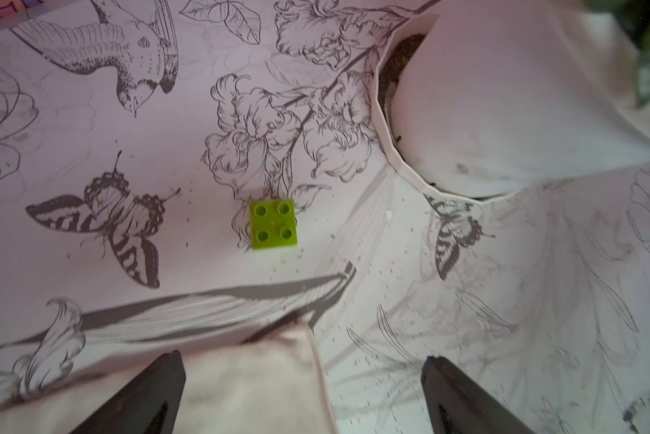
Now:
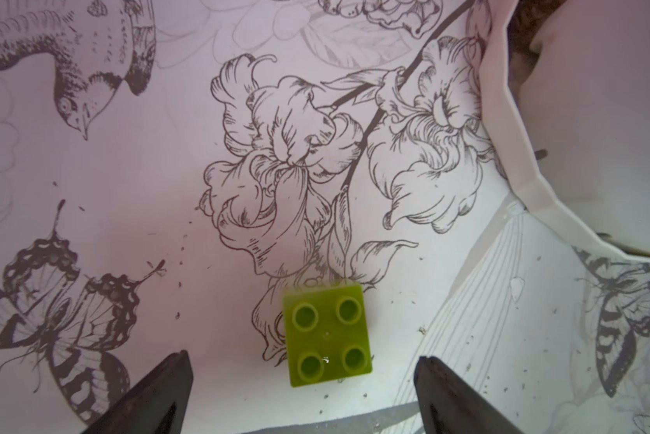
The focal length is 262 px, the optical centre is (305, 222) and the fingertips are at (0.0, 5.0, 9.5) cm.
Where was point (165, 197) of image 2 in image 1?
[181, 152]
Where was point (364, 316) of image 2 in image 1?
[293, 215]
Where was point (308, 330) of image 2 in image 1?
[262, 217]
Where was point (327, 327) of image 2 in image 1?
[272, 217]
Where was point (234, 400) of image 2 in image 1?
[220, 269]
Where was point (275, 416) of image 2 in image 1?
[243, 279]
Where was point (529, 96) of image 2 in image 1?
[393, 106]
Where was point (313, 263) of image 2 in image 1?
[269, 194]
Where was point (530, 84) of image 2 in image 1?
[394, 99]
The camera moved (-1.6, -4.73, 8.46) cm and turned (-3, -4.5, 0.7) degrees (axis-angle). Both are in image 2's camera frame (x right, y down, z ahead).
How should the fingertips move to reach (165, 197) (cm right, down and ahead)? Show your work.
In image 1: (181, 152)
Lens distortion: small, but non-square pixels can throw off triangulation
Depth by eye ≈ 11.3 cm
Right of the camera = (x - centre x) · depth / focal length = (165 - 305) · 11.3 / 262 = -6.0 cm
Down from the camera = (y - centre y) · depth / focal length = (197 - 222) · 11.3 / 262 = -1.1 cm
From the fingertips = (right, down, depth) - fingertips = (-6.0, -1.1, 11.3) - (0.0, 5.0, 9.5) = (-6.0, -6.1, 1.8) cm
Between the fingers? no
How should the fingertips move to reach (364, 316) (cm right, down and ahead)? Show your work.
In image 1: (293, 215)
Lens distortion: small
Corrected for the turn = (293, 215) rotated by (3, 4.5, -0.7) degrees = (313, 201)
Disparity in y = 201 - 316 = -115 px
Pixels from centre = 201 - 222 = -21 px
Depth = (focal length · move down - pixels from centre · move ahead) / disparity = (262 · (-4.73) - (-21) · 8.46) / (-115) = (-1239.26 - (-177.66)) / (-115) = -1061.6 / (-115) = 9.2 cm
Right of the camera ≈ 2.1 cm
Down from the camera ≈ 3.1 cm
From the fingertips = (right, down, depth) - fingertips = (2.1, 3.1, 9.2) - (0.0, 5.0, 9.5) = (2.1, -1.9, -0.3) cm
Between the fingers? no
